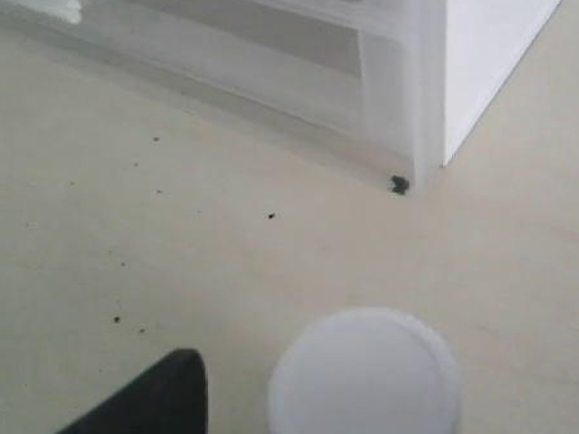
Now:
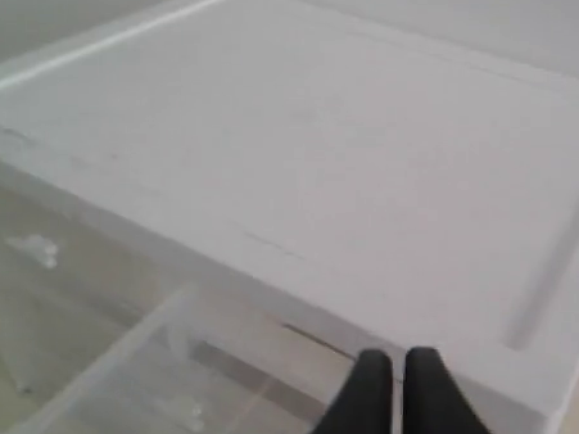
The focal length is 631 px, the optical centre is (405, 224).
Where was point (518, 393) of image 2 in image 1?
out of view
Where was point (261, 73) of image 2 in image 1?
out of view
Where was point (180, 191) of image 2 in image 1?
out of view
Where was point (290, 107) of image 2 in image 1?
out of view
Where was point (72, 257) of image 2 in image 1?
out of view
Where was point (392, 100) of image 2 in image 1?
out of view
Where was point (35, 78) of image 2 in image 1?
out of view
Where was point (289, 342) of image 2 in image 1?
out of view
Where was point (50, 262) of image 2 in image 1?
out of view
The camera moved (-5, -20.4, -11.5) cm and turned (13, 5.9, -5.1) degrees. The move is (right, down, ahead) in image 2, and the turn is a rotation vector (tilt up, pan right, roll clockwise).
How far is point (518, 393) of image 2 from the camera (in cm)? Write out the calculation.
Match in image 1: out of view, so can't triangulate
Depth by eye ~ 21.1 cm
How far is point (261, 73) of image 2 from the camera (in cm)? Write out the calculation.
Match in image 1: out of view, so can't triangulate
Depth by eye ~ 38.4 cm
